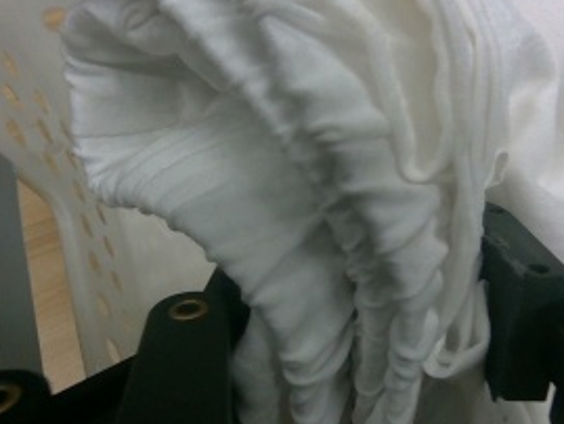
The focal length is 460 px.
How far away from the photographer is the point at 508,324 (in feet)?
0.24

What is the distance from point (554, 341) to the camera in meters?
0.07

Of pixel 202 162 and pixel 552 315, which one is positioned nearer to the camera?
pixel 552 315

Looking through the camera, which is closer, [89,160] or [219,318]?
[219,318]

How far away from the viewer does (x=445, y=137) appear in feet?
0.25

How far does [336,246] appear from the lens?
0.286 ft

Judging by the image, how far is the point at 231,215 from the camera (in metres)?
0.09

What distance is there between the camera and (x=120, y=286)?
0.17 meters

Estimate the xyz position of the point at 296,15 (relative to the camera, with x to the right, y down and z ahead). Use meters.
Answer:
(0.003, -0.033, 0.077)

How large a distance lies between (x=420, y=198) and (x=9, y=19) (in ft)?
0.49

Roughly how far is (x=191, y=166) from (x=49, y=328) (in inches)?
4.88

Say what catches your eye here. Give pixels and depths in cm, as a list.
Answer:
- cloth [351, 315]: 8.8 cm

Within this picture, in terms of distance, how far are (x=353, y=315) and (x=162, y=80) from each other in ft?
0.20

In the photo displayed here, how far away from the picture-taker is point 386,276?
0.08 meters

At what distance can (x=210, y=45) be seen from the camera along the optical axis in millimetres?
81

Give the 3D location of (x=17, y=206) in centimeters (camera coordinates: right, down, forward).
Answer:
(-6.6, -0.1, 12.3)

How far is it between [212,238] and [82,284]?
69 millimetres
